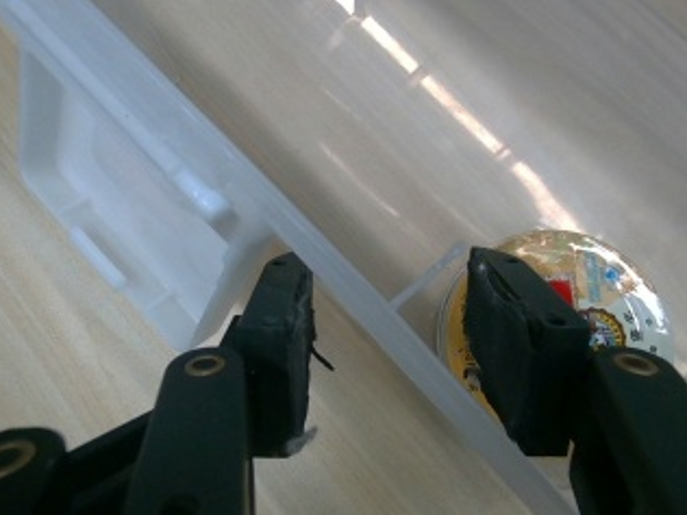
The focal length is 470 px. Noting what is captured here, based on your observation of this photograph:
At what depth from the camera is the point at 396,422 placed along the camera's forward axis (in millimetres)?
162

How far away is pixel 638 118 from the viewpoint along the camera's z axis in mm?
183

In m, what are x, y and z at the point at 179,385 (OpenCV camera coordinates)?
(-0.023, 0.018, 0.065)

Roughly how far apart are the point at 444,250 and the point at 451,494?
3.29 inches

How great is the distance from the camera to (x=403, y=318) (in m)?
0.17

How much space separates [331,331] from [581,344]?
0.345ft

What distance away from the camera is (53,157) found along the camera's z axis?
0.12 m

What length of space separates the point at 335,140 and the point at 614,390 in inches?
5.50

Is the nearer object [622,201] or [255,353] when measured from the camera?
[255,353]

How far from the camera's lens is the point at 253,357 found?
2.92 inches

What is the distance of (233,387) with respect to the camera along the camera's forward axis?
6.5 cm

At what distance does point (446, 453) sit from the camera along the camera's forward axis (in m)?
0.16

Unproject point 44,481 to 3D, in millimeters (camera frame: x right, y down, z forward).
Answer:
(-33, 25, 52)

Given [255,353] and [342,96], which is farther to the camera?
[342,96]

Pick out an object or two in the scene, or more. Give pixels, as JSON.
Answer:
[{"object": "round tin", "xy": [585, 300]}]

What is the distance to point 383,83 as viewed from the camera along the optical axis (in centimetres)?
18.6

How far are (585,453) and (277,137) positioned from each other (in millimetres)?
148
